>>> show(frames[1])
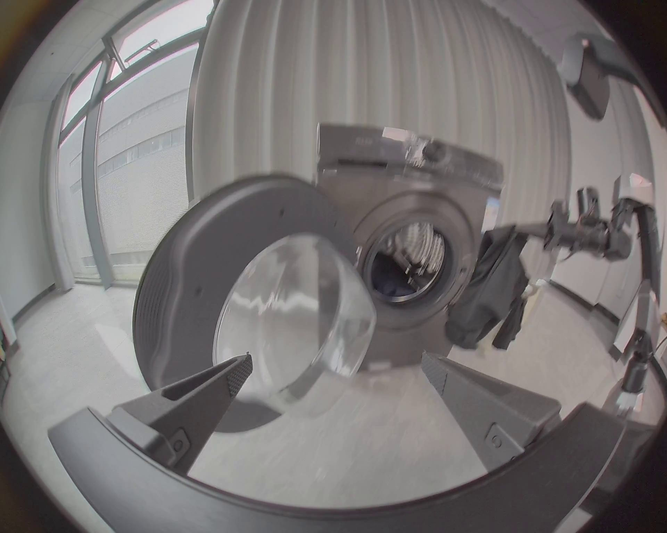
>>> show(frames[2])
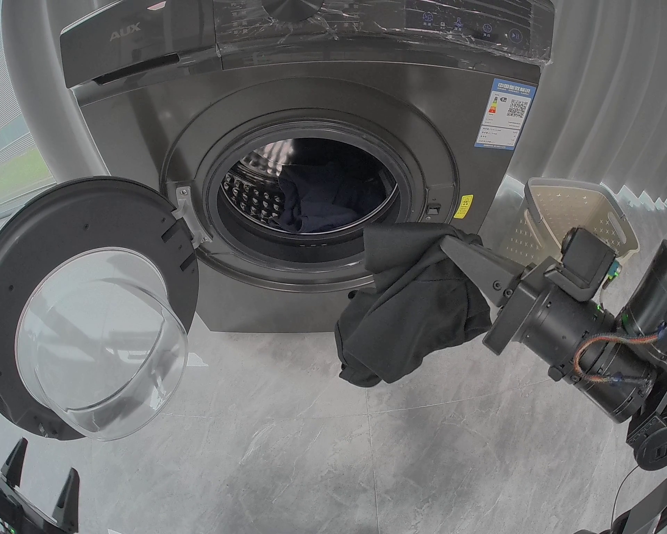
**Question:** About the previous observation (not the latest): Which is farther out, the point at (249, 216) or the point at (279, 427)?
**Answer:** point at (279, 427)

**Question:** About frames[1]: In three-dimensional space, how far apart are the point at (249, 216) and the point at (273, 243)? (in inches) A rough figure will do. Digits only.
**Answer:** 2

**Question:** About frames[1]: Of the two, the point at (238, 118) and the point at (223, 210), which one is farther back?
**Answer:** point at (238, 118)

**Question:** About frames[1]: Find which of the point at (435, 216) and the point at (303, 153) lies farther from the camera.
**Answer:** point at (303, 153)

